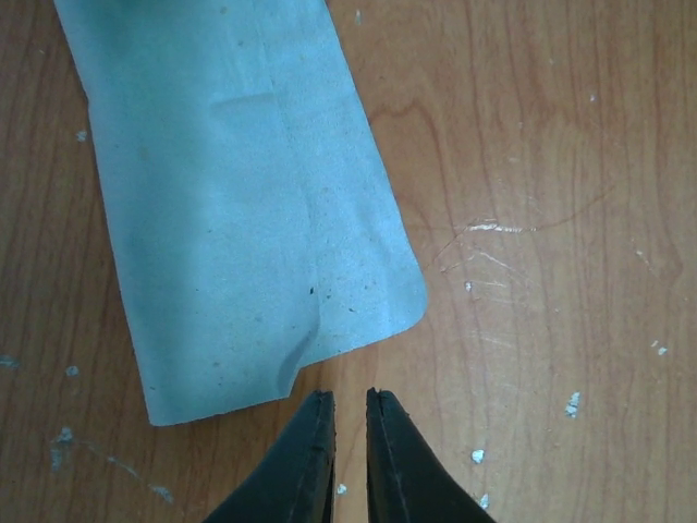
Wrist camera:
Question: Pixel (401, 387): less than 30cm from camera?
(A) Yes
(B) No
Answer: A

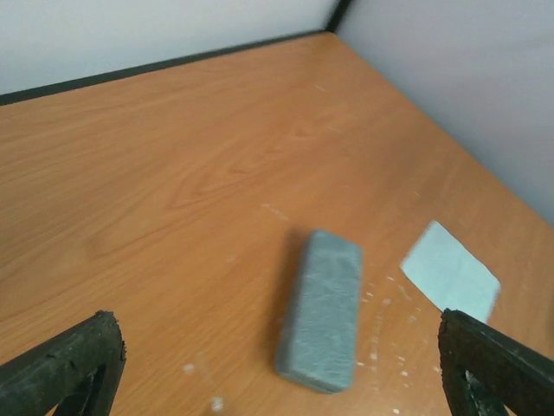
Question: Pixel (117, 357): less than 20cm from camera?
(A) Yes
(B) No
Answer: A

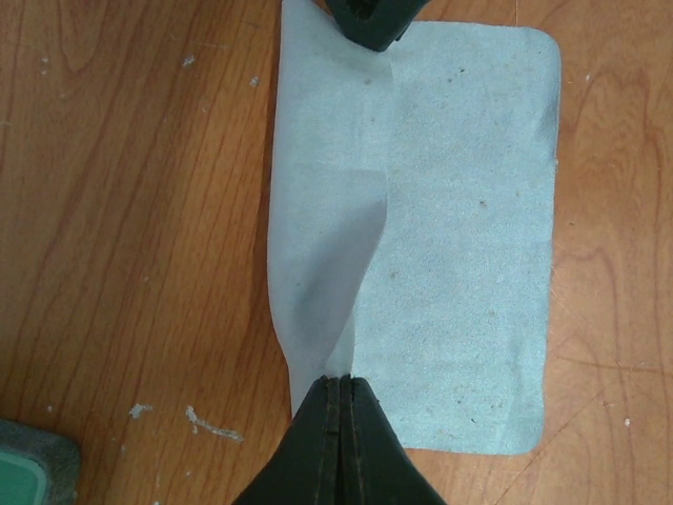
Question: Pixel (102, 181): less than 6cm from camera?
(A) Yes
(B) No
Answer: B

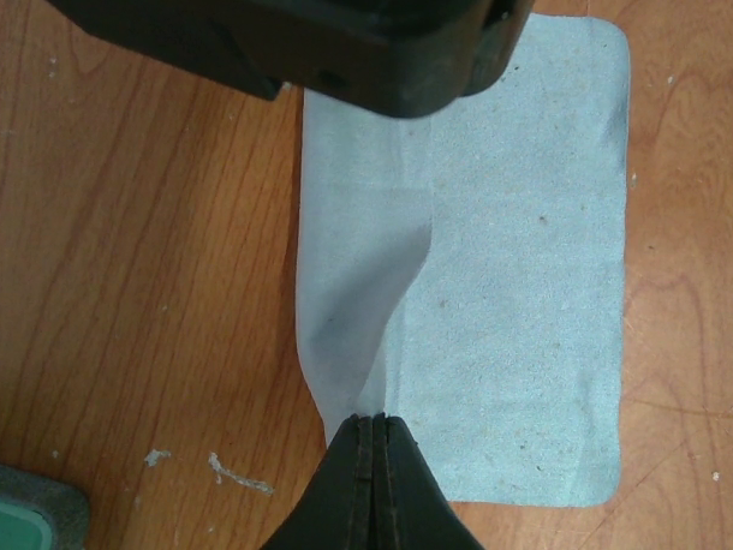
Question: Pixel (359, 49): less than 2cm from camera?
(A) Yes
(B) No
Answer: B

